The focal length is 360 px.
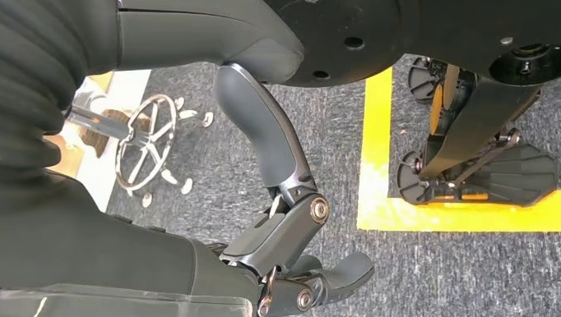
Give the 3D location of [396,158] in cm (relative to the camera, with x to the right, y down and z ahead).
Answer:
(24.2, -0.1, 72.5)

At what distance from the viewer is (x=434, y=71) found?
0.68 meters

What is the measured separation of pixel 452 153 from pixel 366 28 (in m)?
0.34

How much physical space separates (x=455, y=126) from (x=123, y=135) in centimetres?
114.5

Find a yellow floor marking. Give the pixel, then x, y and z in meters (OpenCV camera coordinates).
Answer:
(482, 213), at (0.349, 0.094, 0.586)

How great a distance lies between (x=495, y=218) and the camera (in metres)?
0.57

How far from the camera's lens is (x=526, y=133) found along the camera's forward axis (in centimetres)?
57.9

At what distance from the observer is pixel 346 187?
2.564 ft

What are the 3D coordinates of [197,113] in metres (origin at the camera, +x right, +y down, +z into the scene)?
(-0.282, -0.154, 1.247)

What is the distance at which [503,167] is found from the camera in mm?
564

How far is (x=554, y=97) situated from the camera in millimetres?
567

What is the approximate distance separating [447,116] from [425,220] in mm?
327

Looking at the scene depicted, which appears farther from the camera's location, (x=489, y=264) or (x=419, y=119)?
(x=419, y=119)

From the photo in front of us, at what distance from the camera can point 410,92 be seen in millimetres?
747

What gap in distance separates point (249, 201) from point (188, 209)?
261 millimetres

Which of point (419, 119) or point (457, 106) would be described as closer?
point (457, 106)

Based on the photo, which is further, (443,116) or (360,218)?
(360,218)

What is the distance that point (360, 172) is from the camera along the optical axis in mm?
770
